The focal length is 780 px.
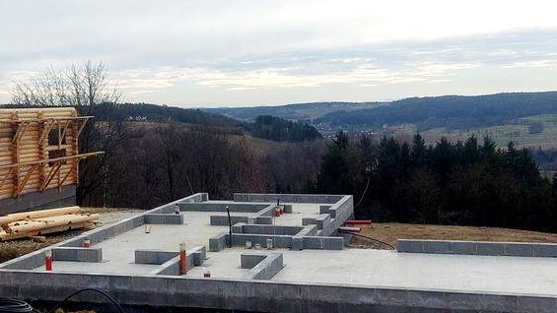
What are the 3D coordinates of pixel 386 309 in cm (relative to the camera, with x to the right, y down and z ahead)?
(146, 211, 1124)

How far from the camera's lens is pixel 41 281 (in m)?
12.0

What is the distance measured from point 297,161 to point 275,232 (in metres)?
45.6

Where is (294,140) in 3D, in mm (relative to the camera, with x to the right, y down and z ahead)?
(1369, -1537, 74332)

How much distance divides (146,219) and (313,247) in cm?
530

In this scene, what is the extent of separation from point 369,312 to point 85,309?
4.32 metres

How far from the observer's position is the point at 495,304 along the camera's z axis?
10924 mm

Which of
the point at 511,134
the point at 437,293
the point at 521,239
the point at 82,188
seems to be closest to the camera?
the point at 437,293

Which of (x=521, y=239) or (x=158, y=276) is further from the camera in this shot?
(x=521, y=239)

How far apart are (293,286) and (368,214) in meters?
29.2

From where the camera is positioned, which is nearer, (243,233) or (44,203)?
(243,233)

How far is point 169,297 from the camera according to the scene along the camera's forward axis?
38.5ft

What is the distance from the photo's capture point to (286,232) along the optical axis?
54.8ft

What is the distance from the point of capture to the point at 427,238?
22.5m

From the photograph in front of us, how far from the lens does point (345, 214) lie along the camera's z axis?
2166 centimetres

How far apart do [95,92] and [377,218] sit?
50.6 feet

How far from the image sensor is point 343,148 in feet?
146

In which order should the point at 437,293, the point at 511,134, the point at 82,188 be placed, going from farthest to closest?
the point at 511,134, the point at 82,188, the point at 437,293

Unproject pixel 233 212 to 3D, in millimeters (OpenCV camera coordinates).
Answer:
(-1218, 1474, 20773)

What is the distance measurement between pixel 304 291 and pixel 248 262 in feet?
8.17

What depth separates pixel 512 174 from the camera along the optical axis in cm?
3916

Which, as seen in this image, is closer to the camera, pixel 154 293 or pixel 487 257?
pixel 154 293

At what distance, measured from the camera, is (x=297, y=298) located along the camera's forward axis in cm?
1141
